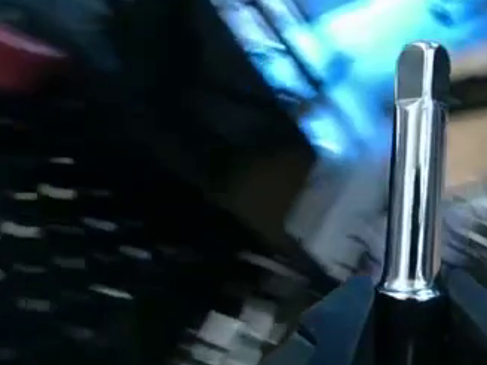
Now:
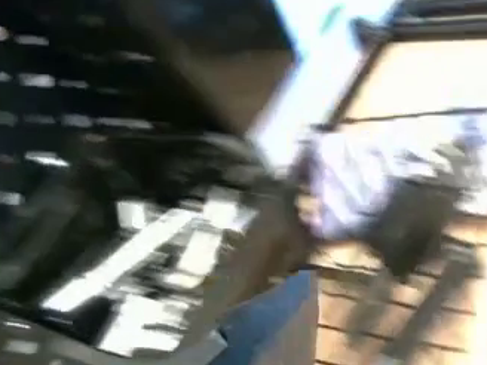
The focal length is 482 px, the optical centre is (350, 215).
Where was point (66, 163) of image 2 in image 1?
[131, 297]
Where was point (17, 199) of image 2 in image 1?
[88, 334]
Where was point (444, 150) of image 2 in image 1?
[485, 224]
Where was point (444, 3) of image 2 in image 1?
[476, 77]
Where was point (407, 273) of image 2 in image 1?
hidden
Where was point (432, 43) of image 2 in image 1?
[470, 116]
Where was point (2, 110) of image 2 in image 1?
[75, 256]
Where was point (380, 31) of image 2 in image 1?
hidden
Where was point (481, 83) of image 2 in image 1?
out of view
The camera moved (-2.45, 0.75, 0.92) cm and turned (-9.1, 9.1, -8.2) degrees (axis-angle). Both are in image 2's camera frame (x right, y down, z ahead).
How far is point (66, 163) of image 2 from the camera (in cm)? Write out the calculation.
Same point in image 1: (131, 297)
Lens distortion: small
Corrected for the turn = (131, 297) rotated by (9.1, -9.1, 8.2) degrees = (28, 183)
Parallax in x = 28 − 66 = -38 px
Pixels from centre = 28 − 350 = -322 px
Depth = (focal length × move right − pixels from centre × move ahead) ÷ parallax = (482 × (-2.45) − (-322) × 0.92) ÷ (-38) = (-1180.9 − (-296.24)) ÷ (-38) = -884.66 ÷ (-38) = 23.3 cm
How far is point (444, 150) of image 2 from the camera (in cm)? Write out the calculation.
Same point in image 1: (485, 224)
Lens distortion: small
Corrected for the turn = (485, 224) rotated by (9.1, -9.1, 8.2) degrees = (409, 161)
Parallax in x = 409 − 444 = -35 px
Pixels from centre = 409 − 350 = 59 px
Depth = (focal length × move right − pixels from centre × move ahead) ÷ parallax = (482 × (-2.45) − 59 × 0.92) ÷ (-35) = (-1180.9 − 54.28) ÷ (-35) = -1235.18 ÷ (-35) = 35.3 cm
